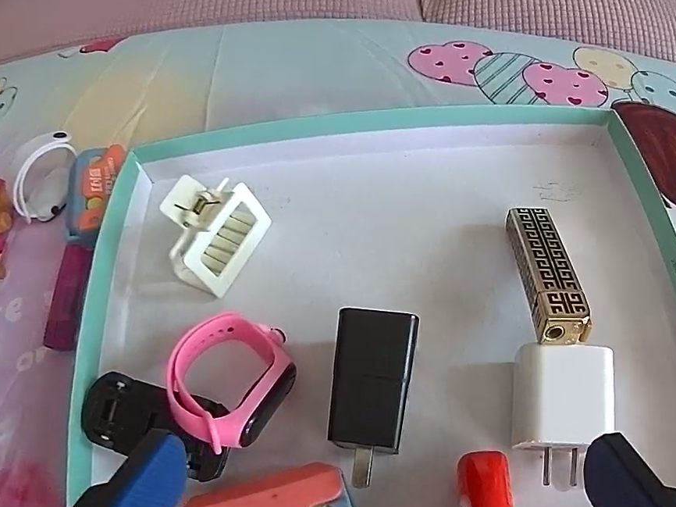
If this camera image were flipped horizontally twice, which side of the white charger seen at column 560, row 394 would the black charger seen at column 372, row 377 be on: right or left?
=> left
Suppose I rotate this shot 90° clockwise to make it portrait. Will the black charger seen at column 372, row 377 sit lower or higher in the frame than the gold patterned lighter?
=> higher
